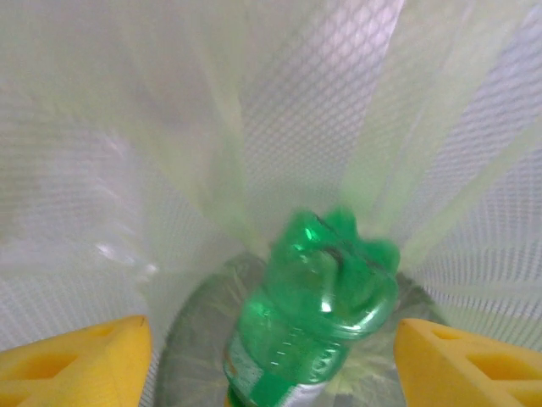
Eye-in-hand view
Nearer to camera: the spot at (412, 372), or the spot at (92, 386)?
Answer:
the spot at (92, 386)
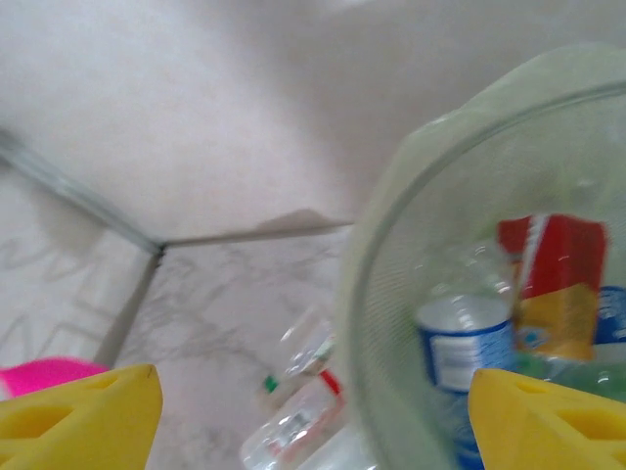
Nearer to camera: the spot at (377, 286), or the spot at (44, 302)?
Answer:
the spot at (377, 286)
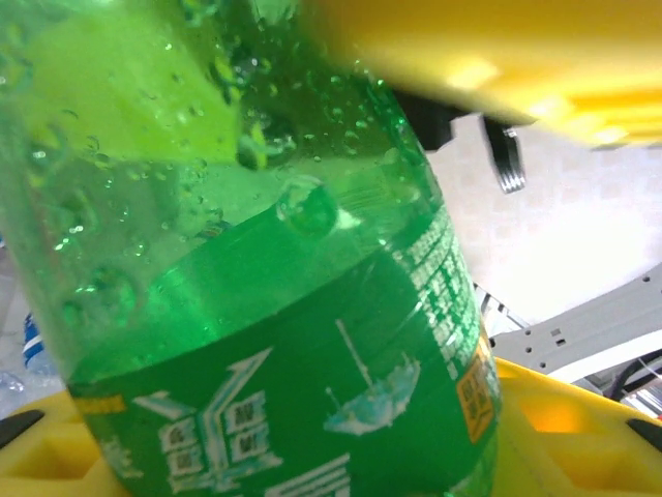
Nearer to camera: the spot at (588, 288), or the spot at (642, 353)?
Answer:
the spot at (642, 353)
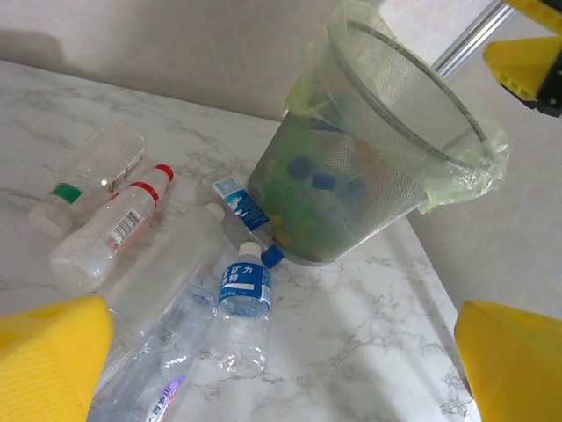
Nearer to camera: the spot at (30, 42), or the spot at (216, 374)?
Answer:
the spot at (216, 374)
